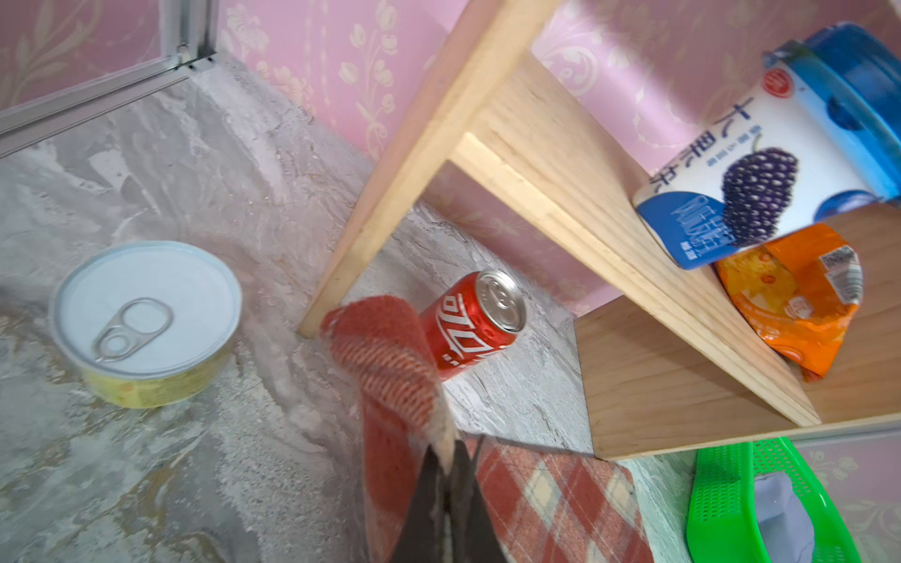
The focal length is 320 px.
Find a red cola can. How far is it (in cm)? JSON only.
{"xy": [473, 321], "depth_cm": 24.1}
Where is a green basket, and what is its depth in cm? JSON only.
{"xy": [724, 532], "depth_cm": 38.7}
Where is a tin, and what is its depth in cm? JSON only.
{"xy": [145, 308], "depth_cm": 16.6}
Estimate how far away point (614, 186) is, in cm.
22.1
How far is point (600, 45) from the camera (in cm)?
31.3
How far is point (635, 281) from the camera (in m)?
0.17
